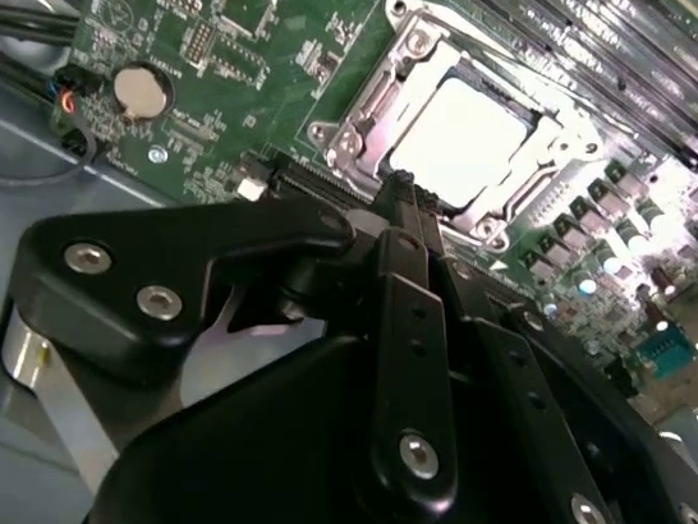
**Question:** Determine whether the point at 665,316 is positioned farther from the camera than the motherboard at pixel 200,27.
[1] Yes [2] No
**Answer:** 1

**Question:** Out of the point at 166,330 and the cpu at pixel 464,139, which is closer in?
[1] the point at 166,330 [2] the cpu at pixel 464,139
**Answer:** 1

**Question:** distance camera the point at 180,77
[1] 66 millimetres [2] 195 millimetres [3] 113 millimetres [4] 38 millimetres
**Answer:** 2

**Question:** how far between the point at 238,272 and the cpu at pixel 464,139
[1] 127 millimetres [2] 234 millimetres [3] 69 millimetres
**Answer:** 1

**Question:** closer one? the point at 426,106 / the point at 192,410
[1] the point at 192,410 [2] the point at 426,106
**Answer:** 1

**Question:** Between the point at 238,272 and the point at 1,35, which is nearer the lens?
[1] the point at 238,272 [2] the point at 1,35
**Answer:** 1

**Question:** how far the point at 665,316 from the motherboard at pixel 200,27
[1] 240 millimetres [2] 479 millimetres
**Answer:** 1

